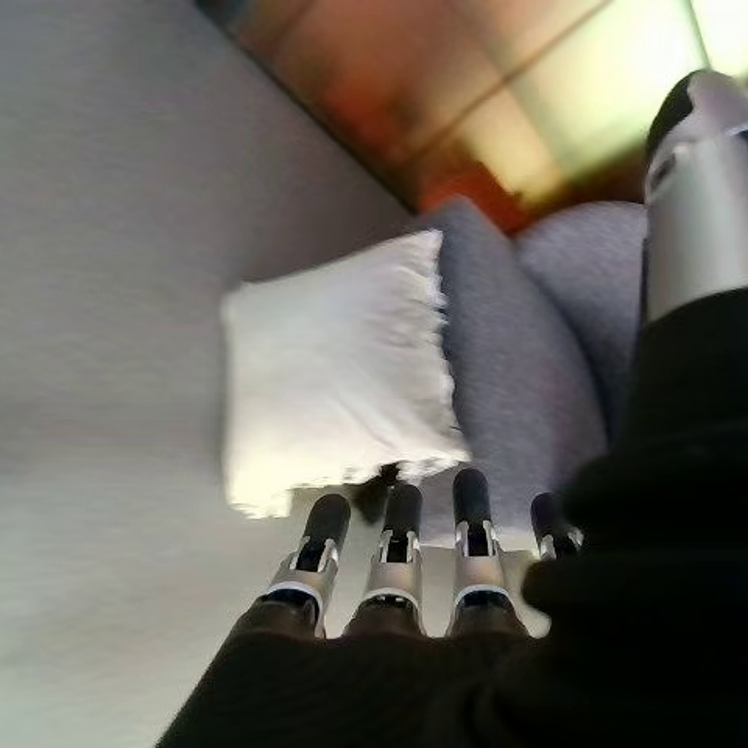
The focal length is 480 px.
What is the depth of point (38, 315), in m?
0.694
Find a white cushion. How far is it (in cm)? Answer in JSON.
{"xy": [340, 385], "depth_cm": 71.3}
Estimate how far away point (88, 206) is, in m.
0.794
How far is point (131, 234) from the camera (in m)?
0.834
